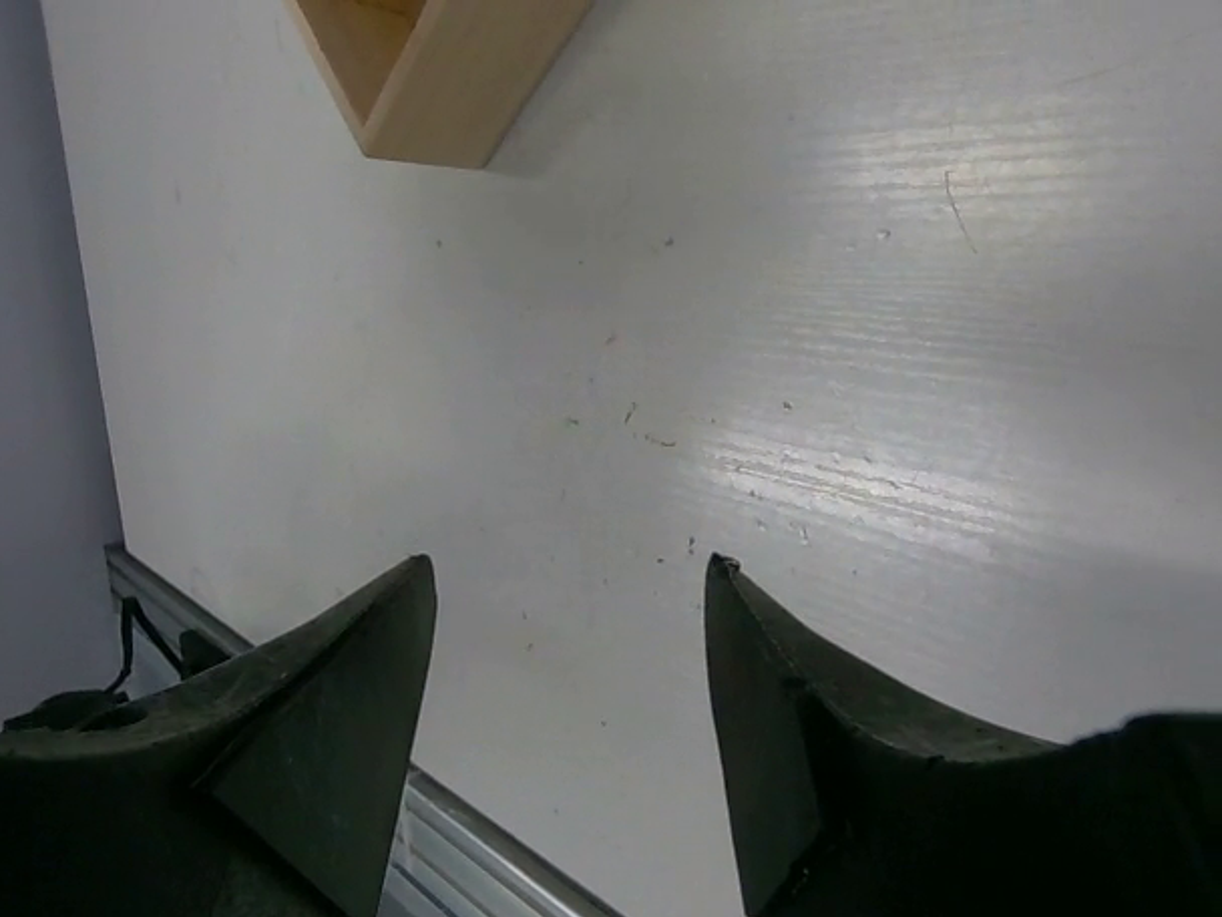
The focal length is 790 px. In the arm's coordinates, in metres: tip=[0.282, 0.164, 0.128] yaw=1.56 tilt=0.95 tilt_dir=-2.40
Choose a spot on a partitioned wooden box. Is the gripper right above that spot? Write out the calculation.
Partitioned wooden box: at (433, 79)
Where the gripper would land: (859, 470)
Error right in the image ≈ -0.131 m
Error up in the image ≈ 0.120 m
Image right, in the arm's axes = (cos(yaw), sin(yaw)) = (cos(1.56), sin(1.56)) = (0.011, 1.000)
Image up, in the arm's axes = (-sin(yaw), cos(yaw)) = (-1.000, 0.011)
Move = error right * image right + error up * image up = -0.131 * (0.011, 1.000) + 0.120 * (-1.000, 0.011) = (-0.121, -0.130) m
Target = tip + move = (0.282, 0.164) + (-0.121, -0.130) = (0.161, 0.034) m
Distance to move = sqrt((-0.121)^2 + (-0.130)^2) = 0.178 m
Lined up (within 0.02 m)? 0.178 >= 0.02, so no
